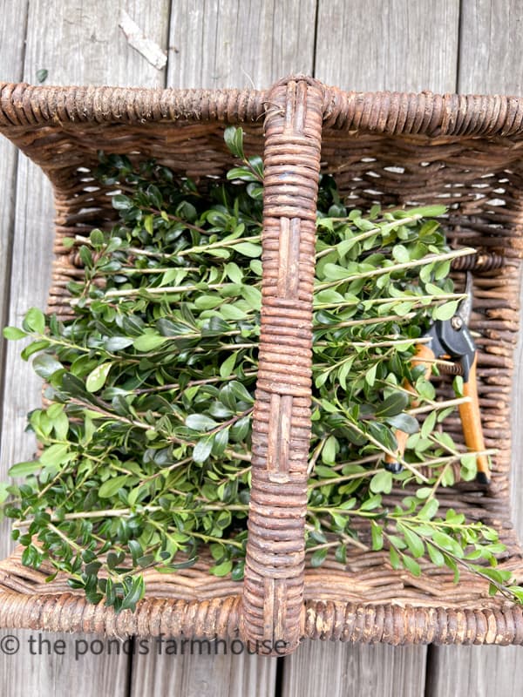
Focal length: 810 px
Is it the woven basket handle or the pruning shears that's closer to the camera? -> the woven basket handle
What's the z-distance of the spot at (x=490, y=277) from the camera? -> approximately 818 millimeters
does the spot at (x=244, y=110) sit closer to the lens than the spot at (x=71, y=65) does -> yes
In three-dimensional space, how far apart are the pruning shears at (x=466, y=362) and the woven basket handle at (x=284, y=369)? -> approximately 250 millimeters
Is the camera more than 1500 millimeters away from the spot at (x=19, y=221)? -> no
